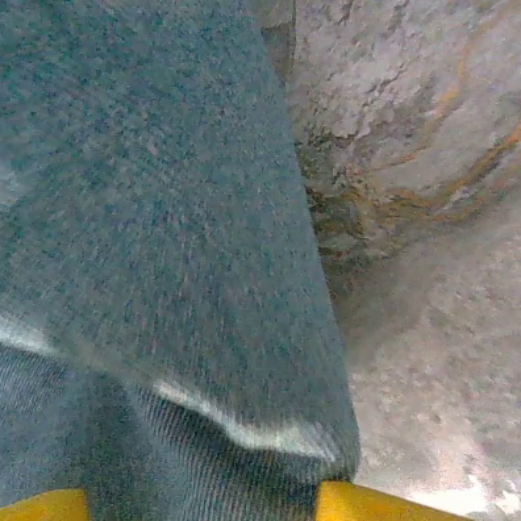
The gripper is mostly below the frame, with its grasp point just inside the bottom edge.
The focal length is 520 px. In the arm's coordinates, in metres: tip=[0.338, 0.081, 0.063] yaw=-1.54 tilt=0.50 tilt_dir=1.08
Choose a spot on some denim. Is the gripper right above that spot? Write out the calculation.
Denim: at (61, 178)
Where the gripper would land: (213, 497)
Offset right in the picture ≈ -0.012 m
Offset up in the picture ≈ 0.058 m
Picture right, in the arm's axes = (cos(yaw), sin(yaw)) = (cos(-1.54), sin(-1.54)) = (0.031, -1.000)
Picture up, in the arm's axes = (-sin(yaw), cos(yaw)) = (1.000, 0.031)
Move = offset right * picture right + offset up * picture up = -0.012 * (0.031, -1.000) + 0.058 * (1.000, 0.031) = (0.058, 0.014) m
New position = tip + move = (0.338, 0.081) + (0.058, 0.014) = (0.396, 0.095) m
Length of the move = sqrt(0.058^2 + 0.014^2) = 0.060 m
Lined up (within 0.02 m)? 0.060 >= 0.02, so no
